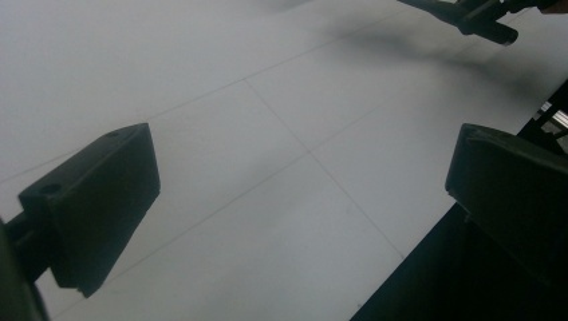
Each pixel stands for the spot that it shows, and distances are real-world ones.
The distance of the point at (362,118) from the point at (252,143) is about 4 in.
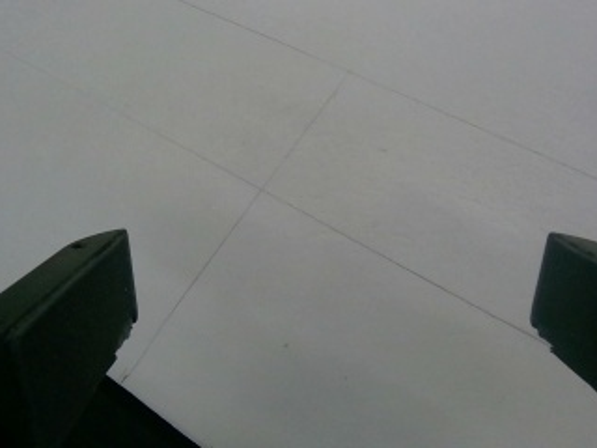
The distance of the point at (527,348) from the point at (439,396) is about 2 in.
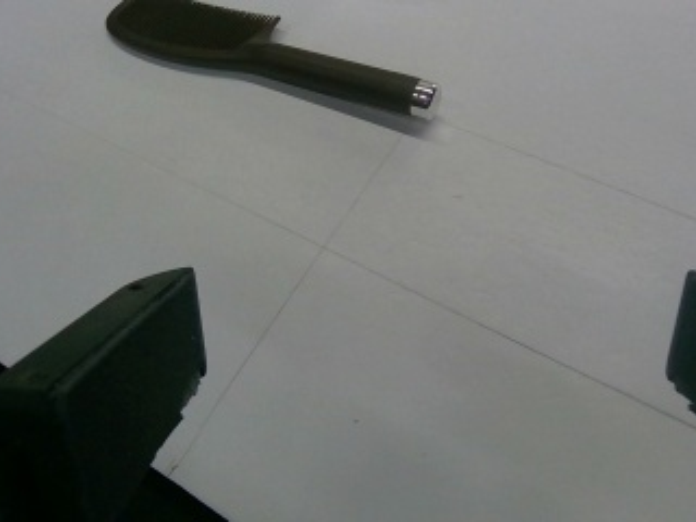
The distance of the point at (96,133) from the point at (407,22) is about 7 in.
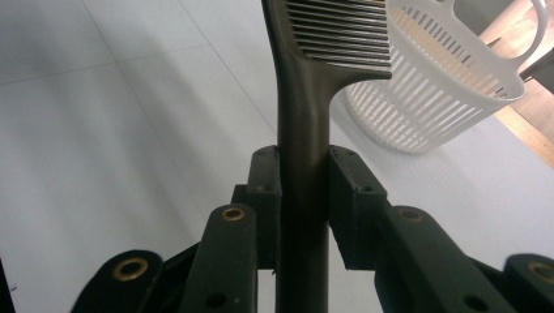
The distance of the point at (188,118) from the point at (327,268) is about 7 in.
